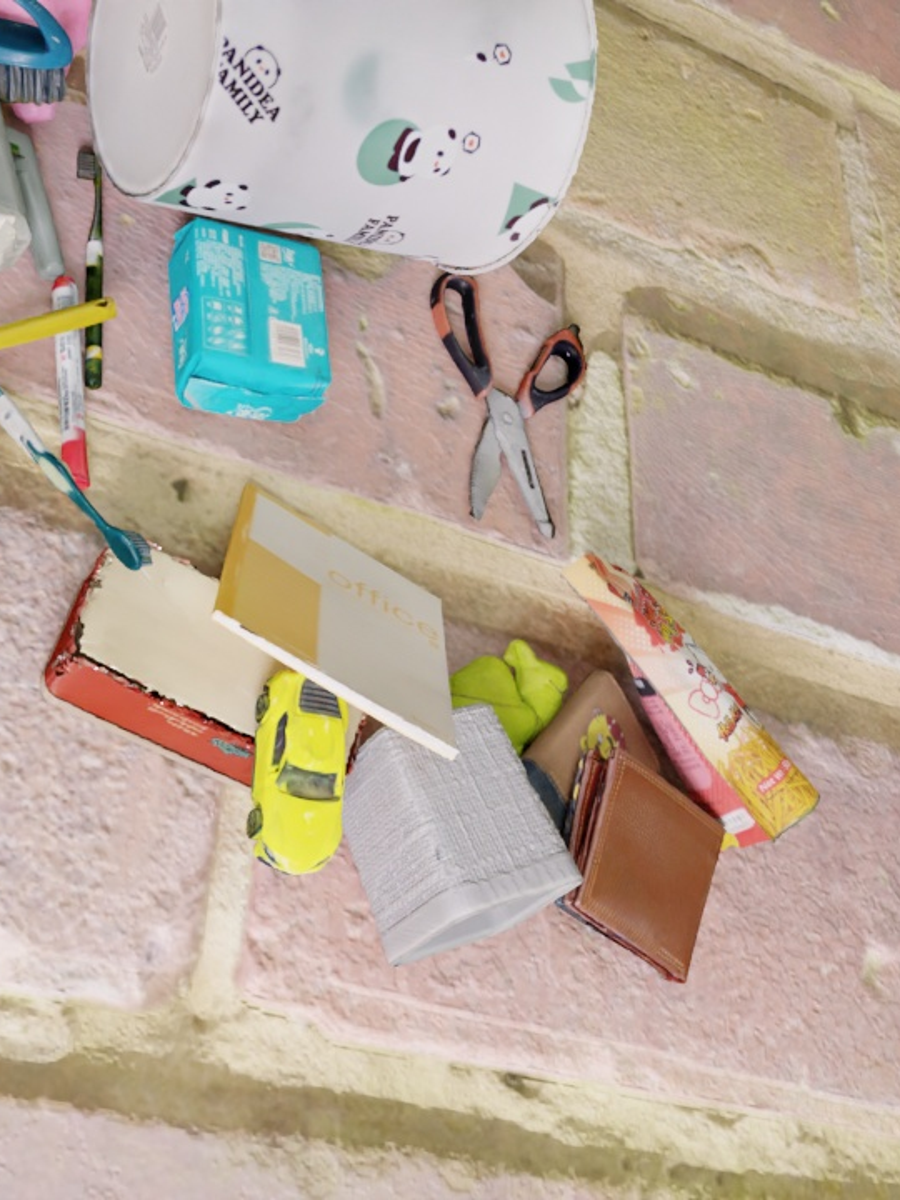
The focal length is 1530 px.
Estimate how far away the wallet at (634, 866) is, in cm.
89.6
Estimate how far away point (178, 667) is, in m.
0.786
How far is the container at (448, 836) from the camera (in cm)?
84.0
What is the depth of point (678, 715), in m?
0.933
